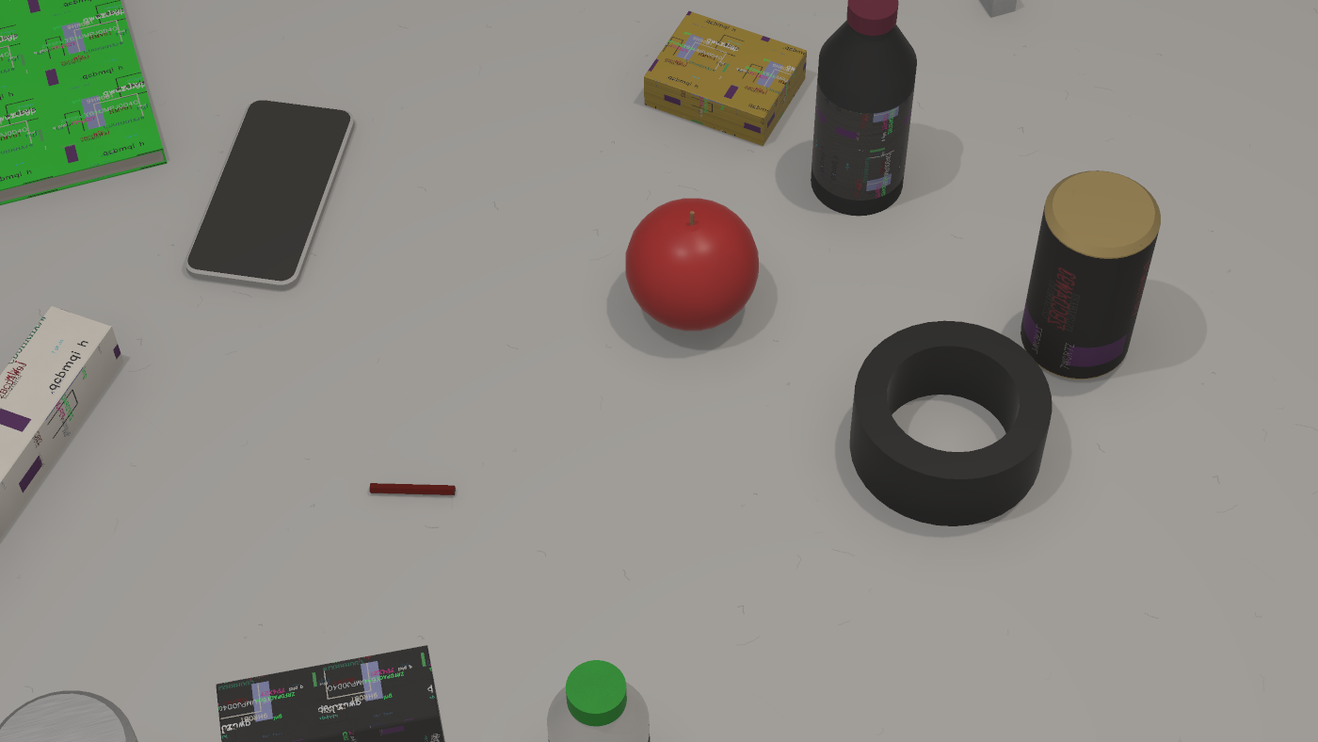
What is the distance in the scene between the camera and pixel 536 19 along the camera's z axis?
1.540 m

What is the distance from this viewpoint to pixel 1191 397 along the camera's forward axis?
1.339 metres

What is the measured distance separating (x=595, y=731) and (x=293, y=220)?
18.35 inches

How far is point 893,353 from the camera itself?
1301 mm

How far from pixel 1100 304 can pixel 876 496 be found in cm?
17.0

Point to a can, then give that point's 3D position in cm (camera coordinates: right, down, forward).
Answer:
(1089, 273), at (24.5, -5.5, 126.5)

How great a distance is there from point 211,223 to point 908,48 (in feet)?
1.487

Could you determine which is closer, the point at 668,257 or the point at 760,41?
the point at 668,257

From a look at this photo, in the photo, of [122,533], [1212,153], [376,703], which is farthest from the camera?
[1212,153]

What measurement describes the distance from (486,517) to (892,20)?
0.378 meters

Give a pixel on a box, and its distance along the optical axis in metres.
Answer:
(725,77), 1.465 metres

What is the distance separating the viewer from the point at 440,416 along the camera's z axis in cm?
133.6

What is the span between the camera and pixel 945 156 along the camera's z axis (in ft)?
4.786

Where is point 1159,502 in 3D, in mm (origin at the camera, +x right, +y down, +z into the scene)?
(291, 76, 1294)

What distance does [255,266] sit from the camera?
139.7 centimetres

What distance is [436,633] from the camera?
124.5 centimetres

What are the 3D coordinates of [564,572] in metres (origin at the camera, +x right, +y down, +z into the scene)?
(-0.054, 0.115, 1.269)

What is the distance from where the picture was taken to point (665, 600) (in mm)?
1257

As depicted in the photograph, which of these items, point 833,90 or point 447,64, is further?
point 447,64
